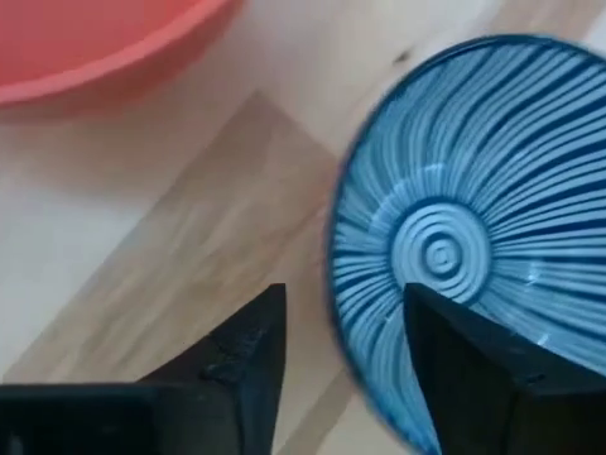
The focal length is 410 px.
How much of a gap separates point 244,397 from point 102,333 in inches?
4.07

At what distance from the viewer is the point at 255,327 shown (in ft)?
0.255

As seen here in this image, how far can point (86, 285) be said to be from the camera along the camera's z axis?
142 mm

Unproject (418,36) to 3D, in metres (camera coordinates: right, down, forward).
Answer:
(0.048, -0.079, 0.167)

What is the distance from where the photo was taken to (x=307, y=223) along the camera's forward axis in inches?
6.18

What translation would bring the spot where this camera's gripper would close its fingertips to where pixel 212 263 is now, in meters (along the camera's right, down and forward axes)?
(-0.045, -0.007, 0.041)

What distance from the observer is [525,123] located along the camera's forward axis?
0.131 m

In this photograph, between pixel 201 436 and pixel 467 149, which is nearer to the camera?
pixel 201 436

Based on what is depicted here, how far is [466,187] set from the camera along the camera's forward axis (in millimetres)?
153

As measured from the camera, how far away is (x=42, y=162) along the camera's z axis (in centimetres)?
14.0

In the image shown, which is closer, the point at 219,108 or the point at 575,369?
the point at 575,369

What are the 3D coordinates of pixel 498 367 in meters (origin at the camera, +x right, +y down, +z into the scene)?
(0.030, 0.022, 0.063)

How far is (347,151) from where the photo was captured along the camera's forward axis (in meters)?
0.160

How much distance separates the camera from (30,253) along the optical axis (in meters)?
0.139

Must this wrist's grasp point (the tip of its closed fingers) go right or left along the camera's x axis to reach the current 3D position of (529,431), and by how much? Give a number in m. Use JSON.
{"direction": "right", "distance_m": 0.020}

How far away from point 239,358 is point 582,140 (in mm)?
127

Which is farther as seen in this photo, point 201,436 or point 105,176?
point 105,176

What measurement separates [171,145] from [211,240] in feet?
0.122

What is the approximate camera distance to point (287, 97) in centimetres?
15.7

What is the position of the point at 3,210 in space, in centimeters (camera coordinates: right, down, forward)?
(-10.1, -0.6, 13.8)

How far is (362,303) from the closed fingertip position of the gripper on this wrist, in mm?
44

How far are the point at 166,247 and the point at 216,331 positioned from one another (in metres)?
0.079

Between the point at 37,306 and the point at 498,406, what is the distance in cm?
14.3

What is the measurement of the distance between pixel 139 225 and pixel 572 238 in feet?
0.504

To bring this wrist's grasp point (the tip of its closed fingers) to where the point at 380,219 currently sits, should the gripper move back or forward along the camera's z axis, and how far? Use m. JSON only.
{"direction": "forward", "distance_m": 0.043}
